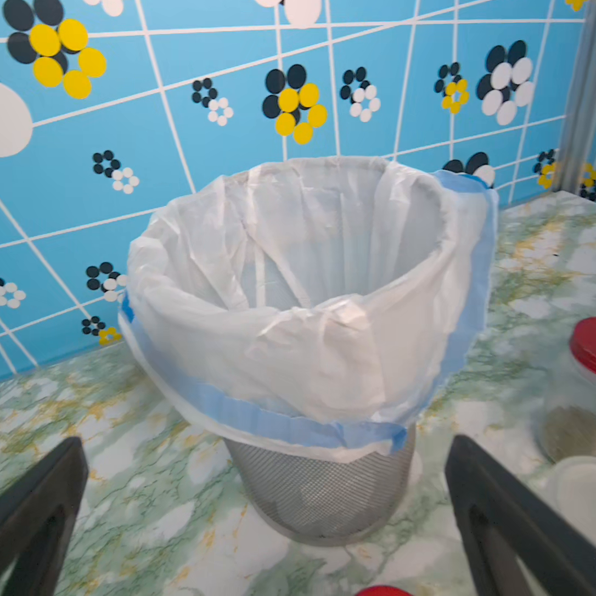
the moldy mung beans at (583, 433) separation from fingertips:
38.3cm
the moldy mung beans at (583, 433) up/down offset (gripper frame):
down by 19.8cm
